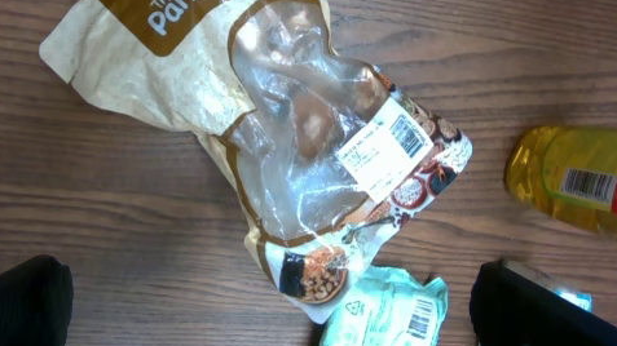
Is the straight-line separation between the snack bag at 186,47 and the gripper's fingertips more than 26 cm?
No
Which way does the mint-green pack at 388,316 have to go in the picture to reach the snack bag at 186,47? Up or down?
Up
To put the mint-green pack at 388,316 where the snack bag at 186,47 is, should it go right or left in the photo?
Left
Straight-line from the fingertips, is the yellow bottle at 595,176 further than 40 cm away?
No
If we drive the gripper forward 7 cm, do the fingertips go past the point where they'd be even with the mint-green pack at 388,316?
No
